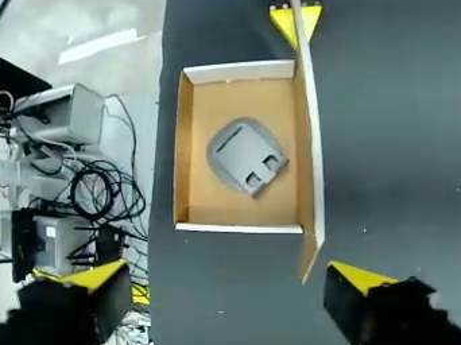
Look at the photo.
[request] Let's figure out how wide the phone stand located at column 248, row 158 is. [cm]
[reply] 8.8
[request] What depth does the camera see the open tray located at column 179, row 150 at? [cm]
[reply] 34.4
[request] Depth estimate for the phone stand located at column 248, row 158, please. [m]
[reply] 0.332
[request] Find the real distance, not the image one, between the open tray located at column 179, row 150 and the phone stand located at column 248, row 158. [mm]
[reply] 84
